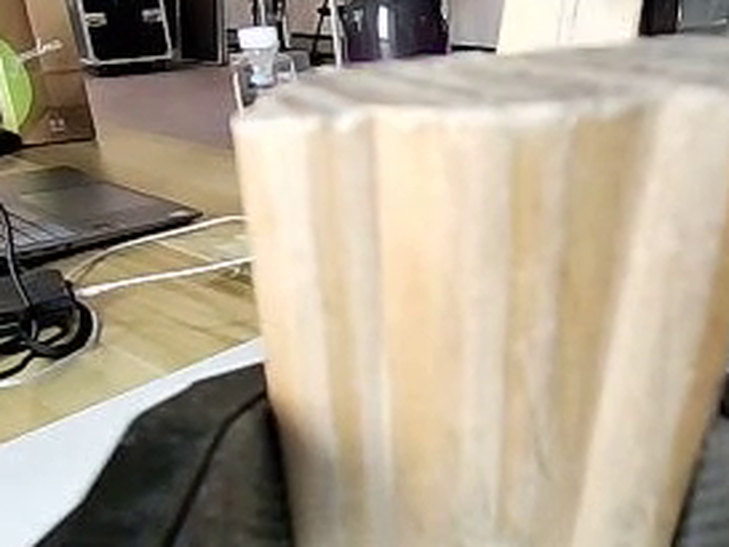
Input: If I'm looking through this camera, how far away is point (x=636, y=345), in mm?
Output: Approximately 67mm.
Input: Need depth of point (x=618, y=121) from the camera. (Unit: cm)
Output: 6cm or so.
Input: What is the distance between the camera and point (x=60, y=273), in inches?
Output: Estimated at 28in.
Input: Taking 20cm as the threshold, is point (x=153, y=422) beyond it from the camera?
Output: no
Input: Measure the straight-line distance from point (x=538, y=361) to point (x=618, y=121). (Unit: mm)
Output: Looks like 21mm.
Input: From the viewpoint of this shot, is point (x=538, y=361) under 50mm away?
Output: no
